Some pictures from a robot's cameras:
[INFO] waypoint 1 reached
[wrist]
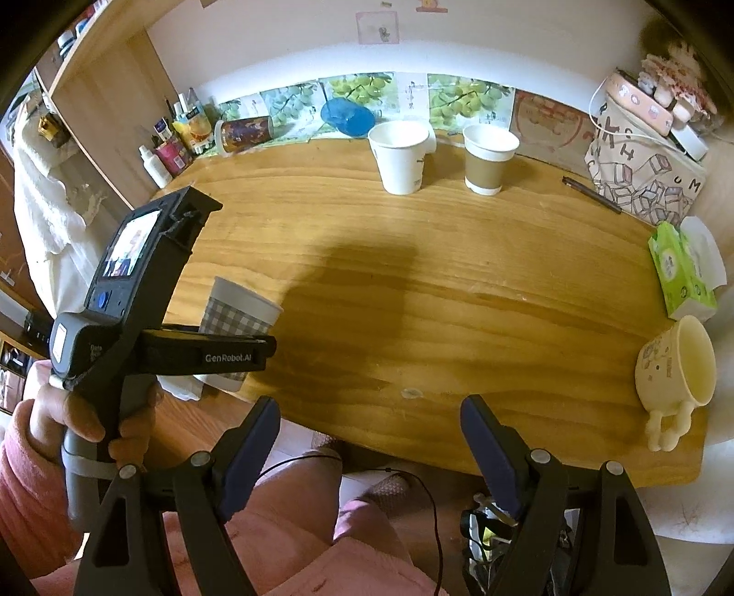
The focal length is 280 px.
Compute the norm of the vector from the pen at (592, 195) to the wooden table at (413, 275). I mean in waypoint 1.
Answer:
0.334 meters
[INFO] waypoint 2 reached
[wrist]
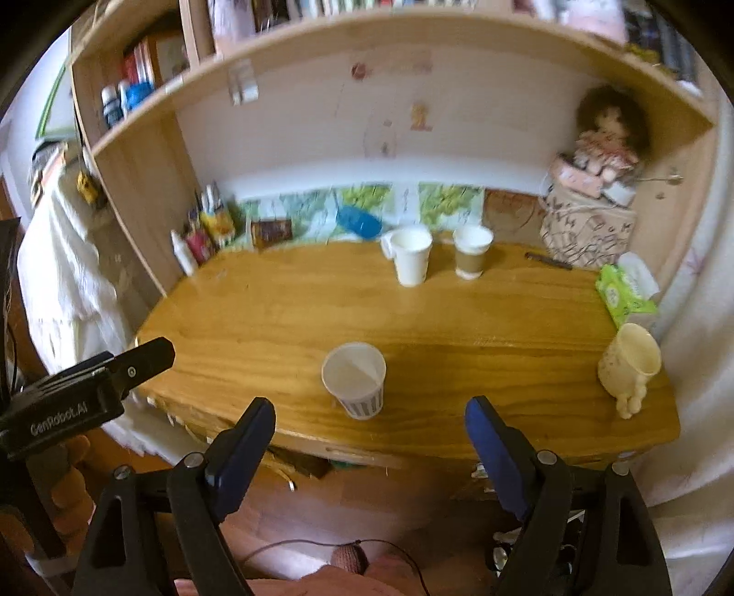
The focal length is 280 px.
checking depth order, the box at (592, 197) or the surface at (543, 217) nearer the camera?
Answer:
The box at (592, 197)
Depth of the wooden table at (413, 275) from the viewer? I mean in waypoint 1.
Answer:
0.290 meters
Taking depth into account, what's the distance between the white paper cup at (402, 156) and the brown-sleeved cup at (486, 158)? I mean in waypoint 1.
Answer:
0.100 meters
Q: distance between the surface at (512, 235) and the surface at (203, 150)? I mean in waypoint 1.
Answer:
0.710 meters
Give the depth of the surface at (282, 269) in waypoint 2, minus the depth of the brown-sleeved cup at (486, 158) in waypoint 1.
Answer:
0.327 meters
